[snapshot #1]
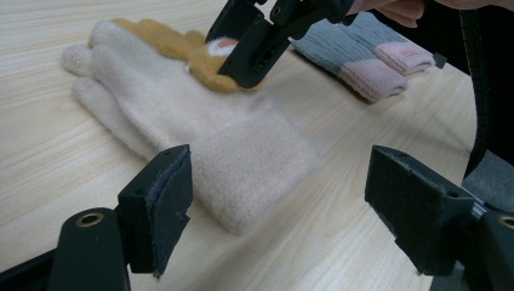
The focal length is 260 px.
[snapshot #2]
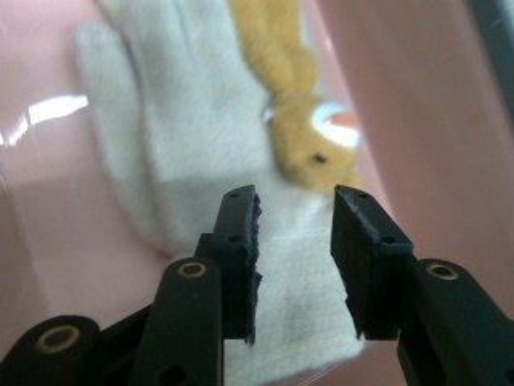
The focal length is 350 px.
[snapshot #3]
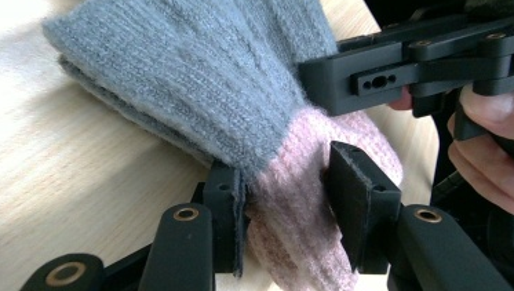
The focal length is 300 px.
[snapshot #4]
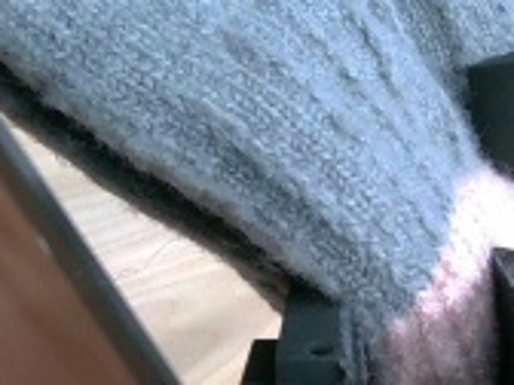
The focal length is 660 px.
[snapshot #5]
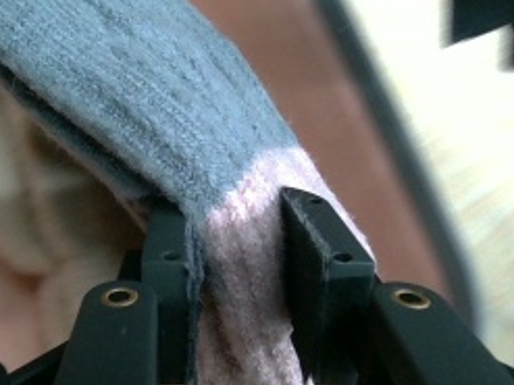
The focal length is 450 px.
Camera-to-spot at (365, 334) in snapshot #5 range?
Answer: 75 millimetres.
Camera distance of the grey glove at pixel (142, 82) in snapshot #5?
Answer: 94 millimetres.
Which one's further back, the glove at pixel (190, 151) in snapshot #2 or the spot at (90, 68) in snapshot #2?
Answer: The spot at (90, 68) in snapshot #2.
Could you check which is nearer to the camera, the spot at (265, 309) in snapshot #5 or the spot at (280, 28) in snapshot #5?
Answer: The spot at (265, 309) in snapshot #5.
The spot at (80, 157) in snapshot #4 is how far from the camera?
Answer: 87 millimetres.
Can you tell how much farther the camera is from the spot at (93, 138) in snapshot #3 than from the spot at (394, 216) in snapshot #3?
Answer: 24 millimetres.
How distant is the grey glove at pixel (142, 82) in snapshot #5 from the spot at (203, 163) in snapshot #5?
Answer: 22 millimetres.
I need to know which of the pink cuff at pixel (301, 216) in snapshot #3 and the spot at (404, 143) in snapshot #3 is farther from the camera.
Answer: The spot at (404, 143) in snapshot #3.
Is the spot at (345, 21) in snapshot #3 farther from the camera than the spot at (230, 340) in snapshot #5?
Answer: Yes.
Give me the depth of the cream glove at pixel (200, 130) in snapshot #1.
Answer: 153 millimetres.
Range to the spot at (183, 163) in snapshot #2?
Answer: 119 millimetres.
